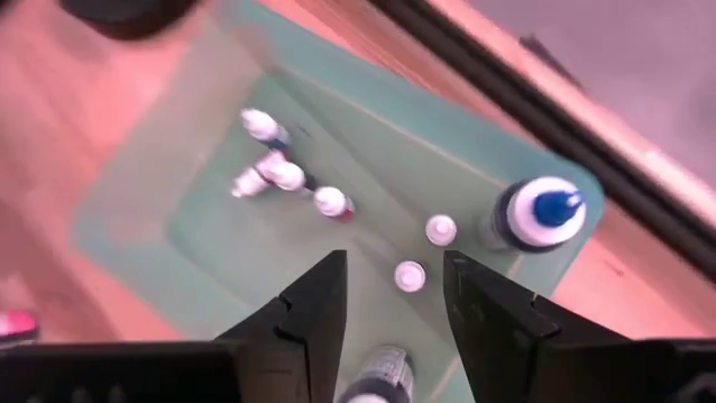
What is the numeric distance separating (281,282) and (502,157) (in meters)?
0.178

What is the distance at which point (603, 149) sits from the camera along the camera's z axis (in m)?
0.220

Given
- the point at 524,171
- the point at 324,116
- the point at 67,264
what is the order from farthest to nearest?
the point at 67,264 > the point at 324,116 > the point at 524,171

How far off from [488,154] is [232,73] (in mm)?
210

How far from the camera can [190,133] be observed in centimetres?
29.6

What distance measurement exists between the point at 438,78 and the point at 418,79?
0.047ft

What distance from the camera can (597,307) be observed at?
0.222m

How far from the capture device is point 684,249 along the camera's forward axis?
213 millimetres

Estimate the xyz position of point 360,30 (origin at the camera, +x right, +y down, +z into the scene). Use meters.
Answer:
(0.002, -0.131, 0.278)

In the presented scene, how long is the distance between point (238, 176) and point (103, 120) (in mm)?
140

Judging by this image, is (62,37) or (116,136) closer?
(116,136)

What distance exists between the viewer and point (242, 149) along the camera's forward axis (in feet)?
0.934

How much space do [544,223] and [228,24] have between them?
29.0 cm

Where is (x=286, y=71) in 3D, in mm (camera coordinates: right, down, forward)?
(-56, -102, 286)

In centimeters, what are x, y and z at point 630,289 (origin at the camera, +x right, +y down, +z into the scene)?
(16.8, 5.4, 22.0)

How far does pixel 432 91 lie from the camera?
26.1 cm

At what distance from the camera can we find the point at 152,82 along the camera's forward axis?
12.15 inches

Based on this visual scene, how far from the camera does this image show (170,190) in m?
0.292

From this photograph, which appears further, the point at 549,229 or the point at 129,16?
the point at 129,16

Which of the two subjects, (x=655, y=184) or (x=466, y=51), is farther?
(x=466, y=51)

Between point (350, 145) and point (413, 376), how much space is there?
164 millimetres

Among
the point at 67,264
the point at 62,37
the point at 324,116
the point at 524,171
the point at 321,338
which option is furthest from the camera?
the point at 62,37

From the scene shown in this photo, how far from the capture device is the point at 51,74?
0.330m
